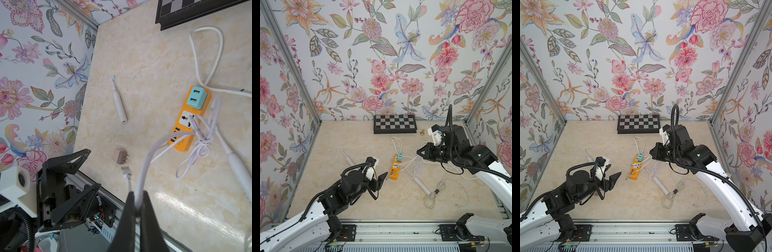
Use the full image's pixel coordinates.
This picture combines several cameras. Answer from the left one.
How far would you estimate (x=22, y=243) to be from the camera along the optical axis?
256 mm

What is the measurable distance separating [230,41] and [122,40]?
422 millimetres

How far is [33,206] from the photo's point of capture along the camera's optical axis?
23.4 cm

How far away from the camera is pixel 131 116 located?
51.7 centimetres

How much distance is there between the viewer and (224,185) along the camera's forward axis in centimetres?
30.3

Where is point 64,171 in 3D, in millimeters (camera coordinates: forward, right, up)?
(291, -119, -82)

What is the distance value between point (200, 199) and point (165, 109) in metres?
0.24

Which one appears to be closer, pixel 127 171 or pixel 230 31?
pixel 230 31

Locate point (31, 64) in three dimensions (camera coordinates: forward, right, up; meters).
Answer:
(0.638, -0.406, 0.247)

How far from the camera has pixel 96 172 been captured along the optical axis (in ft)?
2.01

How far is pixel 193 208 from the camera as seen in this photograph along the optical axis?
1.120ft

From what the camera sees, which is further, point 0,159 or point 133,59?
point 0,159

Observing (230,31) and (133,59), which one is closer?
(230,31)

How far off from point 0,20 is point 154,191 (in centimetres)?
78.8

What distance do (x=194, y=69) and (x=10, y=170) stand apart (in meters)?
0.44

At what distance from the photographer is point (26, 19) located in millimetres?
602

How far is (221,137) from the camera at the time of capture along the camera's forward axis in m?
0.32
